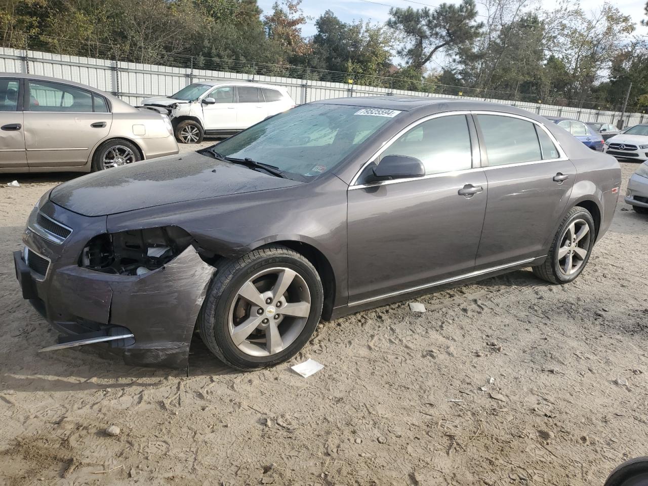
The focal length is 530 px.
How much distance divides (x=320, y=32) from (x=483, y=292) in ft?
136

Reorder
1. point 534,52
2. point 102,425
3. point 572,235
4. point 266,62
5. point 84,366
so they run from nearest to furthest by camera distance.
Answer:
point 102,425, point 84,366, point 572,235, point 266,62, point 534,52

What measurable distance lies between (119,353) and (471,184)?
2704 mm

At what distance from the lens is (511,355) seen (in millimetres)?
3729

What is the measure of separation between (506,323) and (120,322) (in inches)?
115

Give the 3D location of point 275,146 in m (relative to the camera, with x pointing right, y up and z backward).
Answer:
(-0.37, 0.74, -4.02)

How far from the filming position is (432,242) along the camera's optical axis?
3820 mm

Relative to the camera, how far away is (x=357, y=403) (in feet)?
9.95

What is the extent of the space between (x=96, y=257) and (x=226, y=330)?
0.84m

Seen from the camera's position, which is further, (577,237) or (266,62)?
(266,62)

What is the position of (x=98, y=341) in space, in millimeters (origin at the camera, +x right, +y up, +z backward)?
(-1212, -533, -2832)

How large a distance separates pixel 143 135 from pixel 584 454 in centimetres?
726

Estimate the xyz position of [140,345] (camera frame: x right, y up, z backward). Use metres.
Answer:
(-1.01, -0.56, -2.88)

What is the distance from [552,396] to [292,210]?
1.97 metres

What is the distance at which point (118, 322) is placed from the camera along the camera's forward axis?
2832 millimetres

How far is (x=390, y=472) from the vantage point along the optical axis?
2512 mm

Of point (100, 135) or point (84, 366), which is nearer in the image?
point (84, 366)

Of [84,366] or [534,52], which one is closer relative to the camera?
[84,366]

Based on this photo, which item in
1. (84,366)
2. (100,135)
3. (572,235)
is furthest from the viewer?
(100,135)

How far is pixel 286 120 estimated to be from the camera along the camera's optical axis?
14.6 feet

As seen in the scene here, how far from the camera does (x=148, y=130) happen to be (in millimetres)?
8117

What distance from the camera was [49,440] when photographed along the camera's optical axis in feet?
8.45

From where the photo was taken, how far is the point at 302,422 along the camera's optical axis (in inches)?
112
